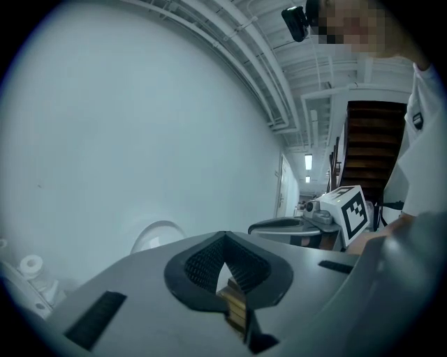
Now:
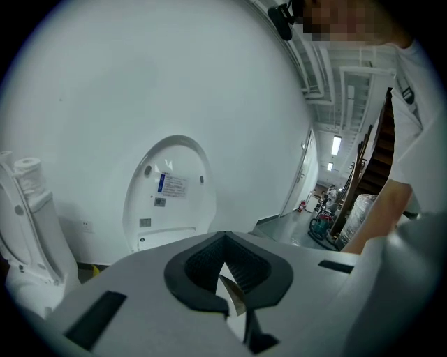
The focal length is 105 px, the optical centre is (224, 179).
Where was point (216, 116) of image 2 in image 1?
[187, 187]
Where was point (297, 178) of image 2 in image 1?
[278, 204]
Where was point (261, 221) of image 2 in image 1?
hidden
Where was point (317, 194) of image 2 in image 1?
[302, 205]
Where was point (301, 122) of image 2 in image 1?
[271, 153]
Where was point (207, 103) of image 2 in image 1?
[176, 177]
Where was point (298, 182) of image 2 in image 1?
[280, 206]
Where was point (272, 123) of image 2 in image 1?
[242, 169]
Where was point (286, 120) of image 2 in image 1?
[256, 159]
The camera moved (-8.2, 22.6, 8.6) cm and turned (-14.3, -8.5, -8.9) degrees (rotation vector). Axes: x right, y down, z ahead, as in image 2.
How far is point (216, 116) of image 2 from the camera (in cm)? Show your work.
In image 1: (187, 187)
Lens distortion: too large to triangulate
Depth by eye ≈ 56.1 cm
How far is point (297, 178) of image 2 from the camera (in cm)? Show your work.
In image 1: (278, 204)
Lens distortion: too large to triangulate
Depth by eye ≈ 186.1 cm
